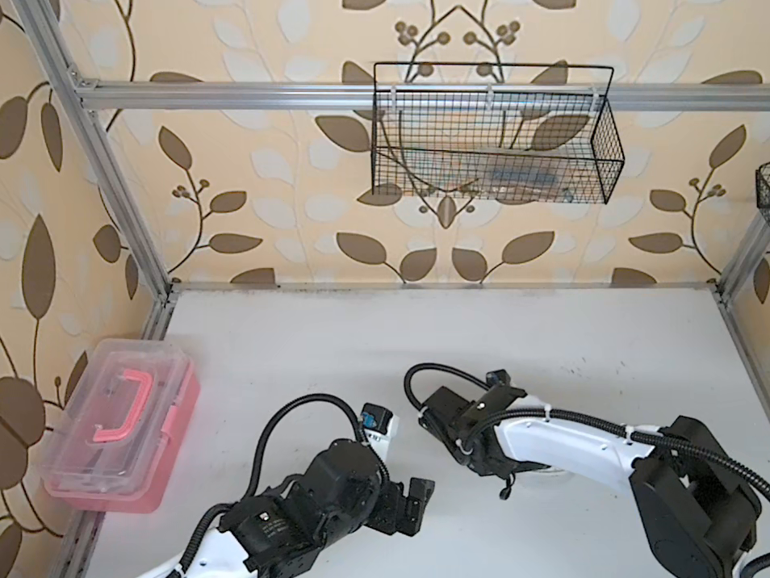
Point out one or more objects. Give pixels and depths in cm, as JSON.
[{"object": "pink clear plastic box", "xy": [121, 444], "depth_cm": 88.3}]
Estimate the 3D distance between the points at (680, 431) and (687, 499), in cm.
6.7
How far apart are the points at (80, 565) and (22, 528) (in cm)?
10.4
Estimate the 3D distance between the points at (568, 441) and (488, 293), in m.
0.67
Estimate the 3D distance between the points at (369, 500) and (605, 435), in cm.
24.3
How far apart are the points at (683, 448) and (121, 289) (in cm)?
103.1
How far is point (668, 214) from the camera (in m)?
1.11
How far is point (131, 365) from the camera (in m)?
0.99
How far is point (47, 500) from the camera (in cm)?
87.1
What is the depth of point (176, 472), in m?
0.97
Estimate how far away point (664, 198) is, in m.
1.10
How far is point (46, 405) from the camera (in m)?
0.90
